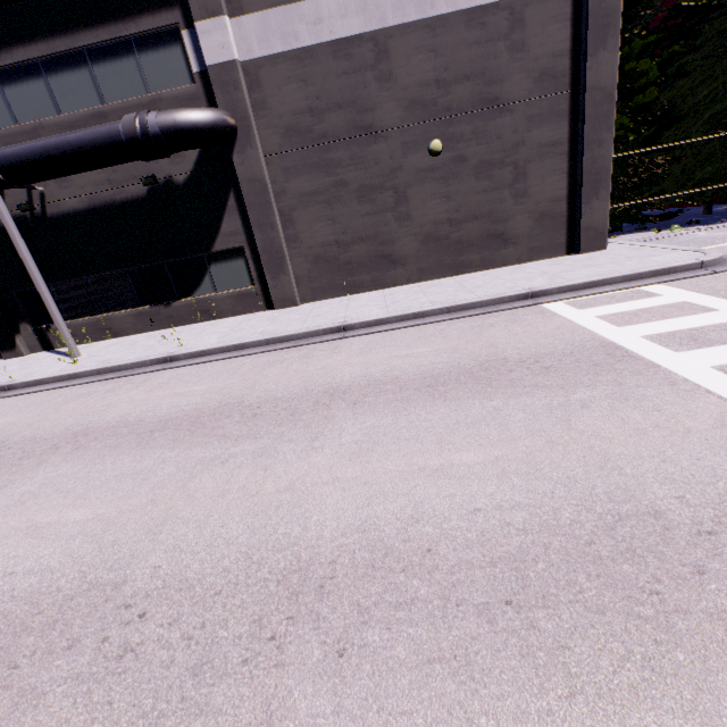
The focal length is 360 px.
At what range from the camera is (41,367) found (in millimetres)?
11820

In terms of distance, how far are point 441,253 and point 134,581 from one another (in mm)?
12228

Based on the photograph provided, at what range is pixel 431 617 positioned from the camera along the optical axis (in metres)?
2.73

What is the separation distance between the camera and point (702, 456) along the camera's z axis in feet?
12.1

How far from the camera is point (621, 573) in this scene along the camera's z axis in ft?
9.09

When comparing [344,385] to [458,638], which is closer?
[458,638]

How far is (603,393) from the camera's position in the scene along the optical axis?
16.5 feet

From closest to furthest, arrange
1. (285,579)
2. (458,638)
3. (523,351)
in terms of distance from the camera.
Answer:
(458,638), (285,579), (523,351)

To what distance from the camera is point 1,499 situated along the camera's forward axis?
211 inches

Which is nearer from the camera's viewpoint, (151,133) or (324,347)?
(324,347)

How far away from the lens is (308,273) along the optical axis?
43.3 ft

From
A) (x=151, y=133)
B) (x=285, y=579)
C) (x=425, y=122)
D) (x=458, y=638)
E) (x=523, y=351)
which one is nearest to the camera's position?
(x=458, y=638)

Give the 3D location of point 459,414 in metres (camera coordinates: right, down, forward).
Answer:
(1.38, 0.73, 5.23)

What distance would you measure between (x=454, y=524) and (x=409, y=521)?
1.44 feet

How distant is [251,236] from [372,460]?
10716 millimetres

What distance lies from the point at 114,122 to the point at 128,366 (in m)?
7.07

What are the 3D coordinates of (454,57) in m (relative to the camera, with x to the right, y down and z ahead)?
(2.72, -9.12, 10.83)

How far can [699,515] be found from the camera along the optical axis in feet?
10.2

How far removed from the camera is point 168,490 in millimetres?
4816

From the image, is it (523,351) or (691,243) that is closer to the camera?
(523,351)

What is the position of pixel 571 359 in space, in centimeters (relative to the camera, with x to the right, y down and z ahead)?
(352, -7, 614)

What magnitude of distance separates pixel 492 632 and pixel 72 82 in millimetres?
16862

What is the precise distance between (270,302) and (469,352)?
874cm
